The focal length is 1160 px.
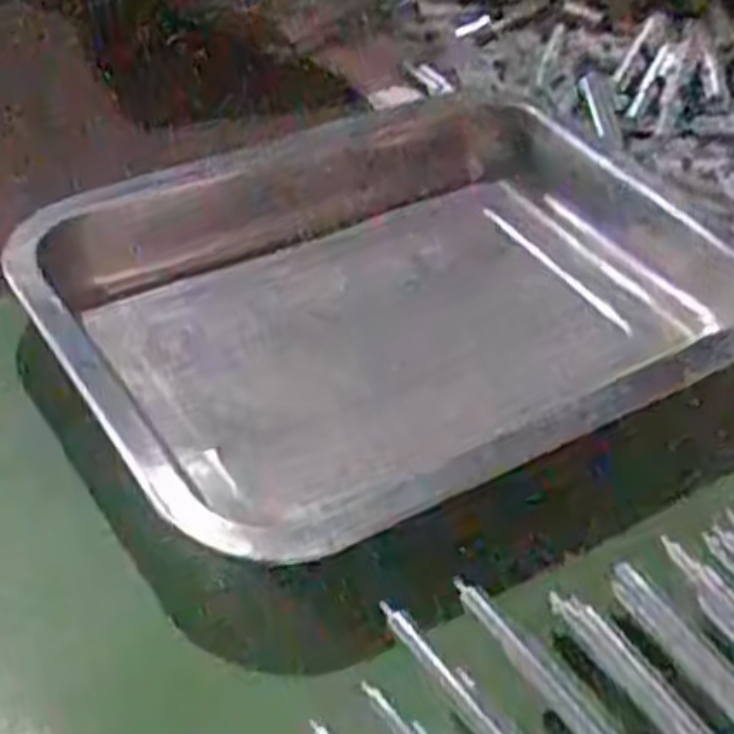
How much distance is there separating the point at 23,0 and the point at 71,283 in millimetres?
242

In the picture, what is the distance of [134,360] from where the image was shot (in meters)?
0.427

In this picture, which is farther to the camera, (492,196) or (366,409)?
(492,196)

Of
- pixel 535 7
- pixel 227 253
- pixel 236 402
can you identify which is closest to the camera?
pixel 236 402

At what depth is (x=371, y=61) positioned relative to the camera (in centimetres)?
62.5

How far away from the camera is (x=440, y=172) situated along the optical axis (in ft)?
1.675

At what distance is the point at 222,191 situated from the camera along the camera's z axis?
0.466 metres

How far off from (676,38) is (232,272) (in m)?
0.251

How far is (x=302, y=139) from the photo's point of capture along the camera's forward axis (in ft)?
1.586

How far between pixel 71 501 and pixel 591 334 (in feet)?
0.723

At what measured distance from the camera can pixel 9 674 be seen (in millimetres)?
481

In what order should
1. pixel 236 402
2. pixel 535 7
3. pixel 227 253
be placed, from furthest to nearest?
pixel 535 7 → pixel 227 253 → pixel 236 402

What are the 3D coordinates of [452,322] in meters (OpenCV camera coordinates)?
(0.034, -0.018, 0.470)

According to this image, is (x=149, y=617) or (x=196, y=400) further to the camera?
(x=149, y=617)

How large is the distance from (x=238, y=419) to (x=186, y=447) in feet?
0.071

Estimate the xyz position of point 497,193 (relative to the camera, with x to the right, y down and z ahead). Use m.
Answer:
(0.057, -0.076, 0.508)

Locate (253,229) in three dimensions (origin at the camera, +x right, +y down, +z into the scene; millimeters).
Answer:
(-47, -57, 474)

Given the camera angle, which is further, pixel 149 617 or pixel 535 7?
pixel 535 7

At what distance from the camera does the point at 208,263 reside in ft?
1.525

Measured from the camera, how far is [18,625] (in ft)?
1.567

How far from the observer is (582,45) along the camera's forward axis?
22.24 inches

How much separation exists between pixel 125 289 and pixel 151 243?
0.021 meters

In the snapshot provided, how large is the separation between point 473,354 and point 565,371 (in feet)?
0.122
